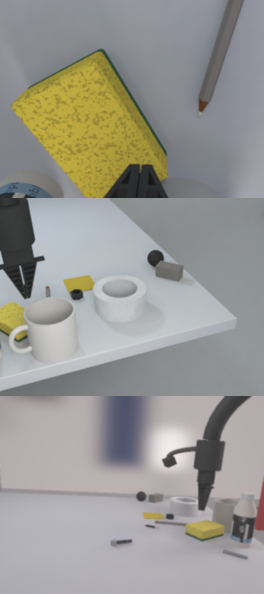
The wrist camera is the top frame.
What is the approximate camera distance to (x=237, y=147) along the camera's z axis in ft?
0.69

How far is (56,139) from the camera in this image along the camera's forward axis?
0.18m

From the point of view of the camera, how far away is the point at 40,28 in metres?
0.19

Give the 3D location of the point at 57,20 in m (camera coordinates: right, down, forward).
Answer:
(-0.045, -0.048, 0.183)

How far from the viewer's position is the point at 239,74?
0.19 meters

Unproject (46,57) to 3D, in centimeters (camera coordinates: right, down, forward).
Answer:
(-5.5, -2.7, 19.3)

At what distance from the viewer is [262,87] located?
19.0cm

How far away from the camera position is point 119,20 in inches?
7.07

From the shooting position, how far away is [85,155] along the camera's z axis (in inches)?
7.38

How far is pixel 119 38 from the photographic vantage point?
0.18 metres

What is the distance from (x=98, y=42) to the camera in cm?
18.7
